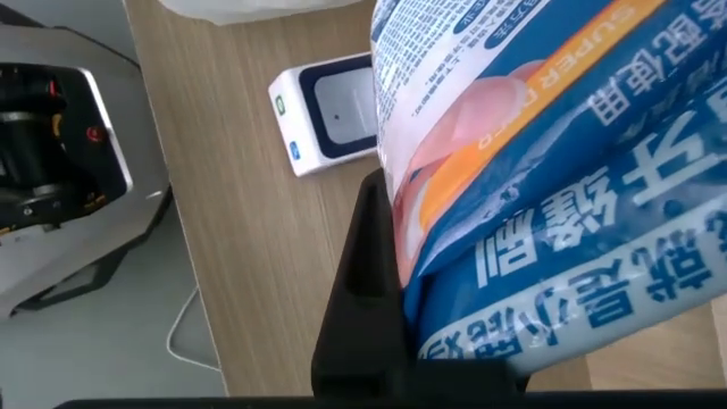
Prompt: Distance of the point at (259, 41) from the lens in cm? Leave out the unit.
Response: 36.5

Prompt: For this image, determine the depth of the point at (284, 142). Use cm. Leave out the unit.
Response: 37.2

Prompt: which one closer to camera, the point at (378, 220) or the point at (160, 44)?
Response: point at (378, 220)

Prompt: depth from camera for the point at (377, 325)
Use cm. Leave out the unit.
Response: 7.1

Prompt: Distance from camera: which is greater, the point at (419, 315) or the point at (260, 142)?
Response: point at (260, 142)

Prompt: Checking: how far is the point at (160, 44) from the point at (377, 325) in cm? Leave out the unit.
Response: 35.7

